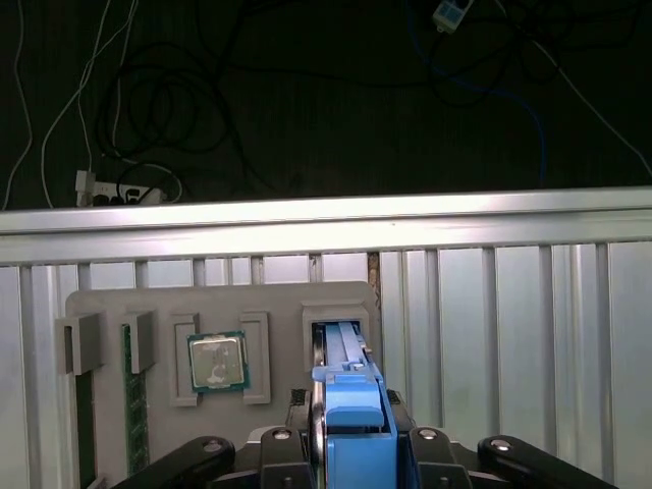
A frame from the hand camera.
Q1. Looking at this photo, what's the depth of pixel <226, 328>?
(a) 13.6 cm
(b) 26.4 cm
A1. b

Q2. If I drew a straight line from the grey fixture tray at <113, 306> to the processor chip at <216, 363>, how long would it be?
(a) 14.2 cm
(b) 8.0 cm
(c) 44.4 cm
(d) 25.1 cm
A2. b

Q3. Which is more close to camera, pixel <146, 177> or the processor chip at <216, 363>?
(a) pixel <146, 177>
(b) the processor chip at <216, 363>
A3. b

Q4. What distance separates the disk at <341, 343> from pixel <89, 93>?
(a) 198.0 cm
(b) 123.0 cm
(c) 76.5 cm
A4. b

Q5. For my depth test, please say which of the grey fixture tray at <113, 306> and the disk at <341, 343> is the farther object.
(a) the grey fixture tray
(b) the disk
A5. a

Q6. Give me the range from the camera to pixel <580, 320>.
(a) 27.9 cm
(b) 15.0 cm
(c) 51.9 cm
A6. a

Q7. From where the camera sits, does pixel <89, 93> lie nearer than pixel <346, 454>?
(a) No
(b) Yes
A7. a

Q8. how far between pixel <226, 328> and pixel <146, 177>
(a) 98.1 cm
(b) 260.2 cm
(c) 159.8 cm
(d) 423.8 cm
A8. a

